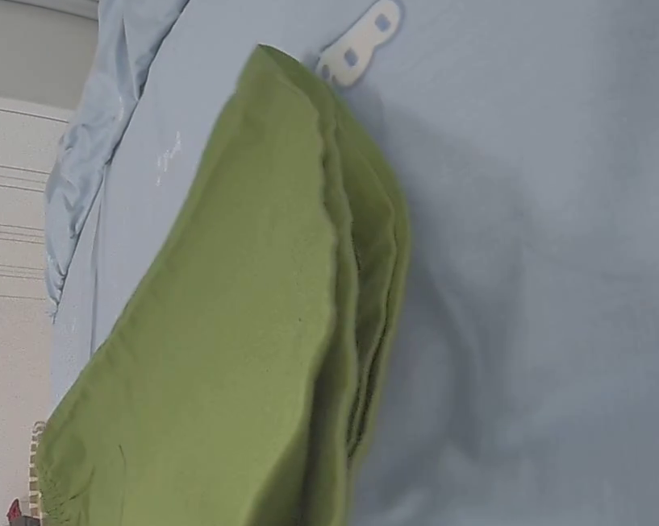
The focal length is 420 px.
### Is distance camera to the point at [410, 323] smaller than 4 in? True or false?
false

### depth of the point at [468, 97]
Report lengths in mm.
I'd say 130 mm.

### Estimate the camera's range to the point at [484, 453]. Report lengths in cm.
Approximately 9.8 cm.

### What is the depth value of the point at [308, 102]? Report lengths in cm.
Maybe 15.9 cm.

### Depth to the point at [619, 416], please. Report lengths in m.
Approximately 0.077 m.

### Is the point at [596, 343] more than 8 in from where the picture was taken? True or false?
false

